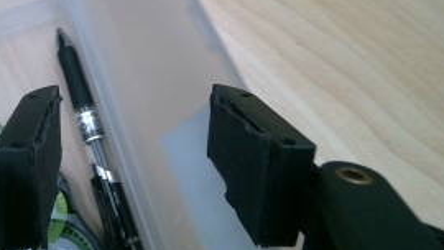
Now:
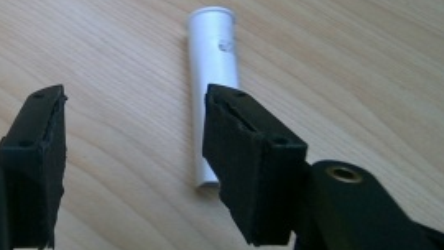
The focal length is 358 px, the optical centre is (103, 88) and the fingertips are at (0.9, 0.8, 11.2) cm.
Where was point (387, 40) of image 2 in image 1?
out of view
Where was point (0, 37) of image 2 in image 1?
[347, 27]
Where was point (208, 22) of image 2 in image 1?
out of view
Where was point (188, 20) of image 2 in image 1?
out of view
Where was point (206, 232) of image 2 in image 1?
out of view
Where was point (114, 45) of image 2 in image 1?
out of view
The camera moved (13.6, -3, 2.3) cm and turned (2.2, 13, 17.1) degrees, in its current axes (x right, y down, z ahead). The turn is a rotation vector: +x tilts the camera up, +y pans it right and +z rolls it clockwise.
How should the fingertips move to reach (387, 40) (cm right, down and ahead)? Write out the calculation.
Match in image 1: out of view, so can't triangulate
Depth ~ 20.3 cm
Right of the camera ~ 16.3 cm
Down from the camera ~ -2.7 cm
From the fingertips = (right, down, depth) - fingertips = (16.3, -2.7, 20.3) - (0.9, 0.8, 11.2) = (15.4, -3.5, 9.1) cm
Between the fingers? no
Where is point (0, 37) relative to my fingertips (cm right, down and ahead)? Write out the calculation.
Match in image 1: (347, 27)
Lens distortion: small
With the camera's turn undone = (347, 27) rotated by (-2.2, -13, -17.1) degrees = (220, -3)
Shift in x = 220 - 0 = 220 px
Pixels from centre = 220 - 103 = 117 px
Depth = (focal length * move right - pixels from centre * move ahead) / shift = (358 * 13.6 - 117 * 2.3) / 220 = (4868.8 - 269.1) / 220 = 4599.7 / 220 = 20.9 cm
Right of the camera = (x - centre x) * depth / focal length = (0 - 103) * 20.9 / 358 = -6.0 cm
Down from the camera = (y - centre y) * depth / focal length = (37 - 88) * 20.9 / 358 = -3.0 cm
From the fingertips = (right, down, depth) - fingertips = (-6.0, -3.0, 20.9) - (0.9, 0.8, 11.2) = (-6.9, -3.8, 9.7) cm
Between the fingers? no
